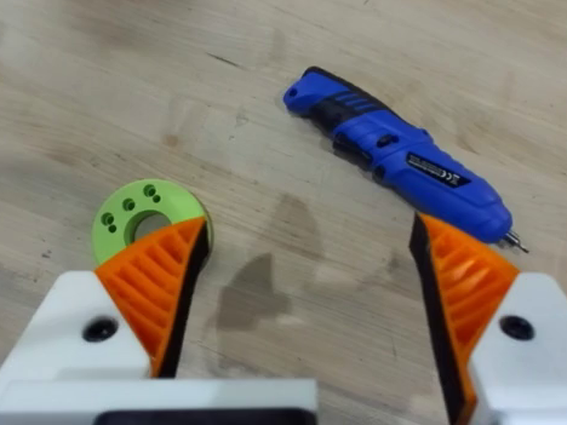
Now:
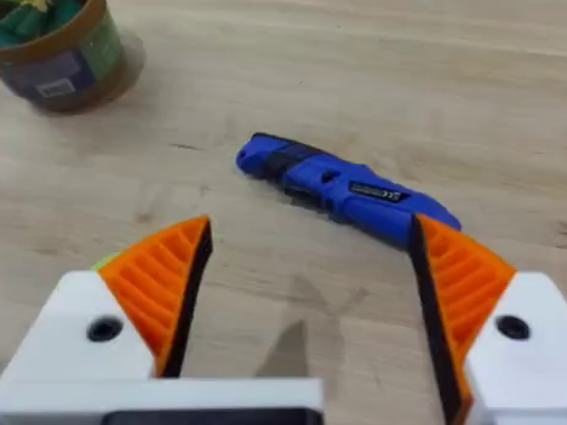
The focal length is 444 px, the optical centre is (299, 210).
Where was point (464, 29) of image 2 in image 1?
out of view
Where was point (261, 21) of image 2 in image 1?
out of view
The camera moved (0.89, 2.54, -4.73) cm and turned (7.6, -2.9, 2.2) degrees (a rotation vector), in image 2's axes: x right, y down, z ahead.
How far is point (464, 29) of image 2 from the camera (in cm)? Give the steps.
Match in image 1: out of view, so can't triangulate
Depth ≈ 39.3 cm
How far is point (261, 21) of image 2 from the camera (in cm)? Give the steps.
Match in image 1: out of view, so can't triangulate
Depth ≈ 41.5 cm
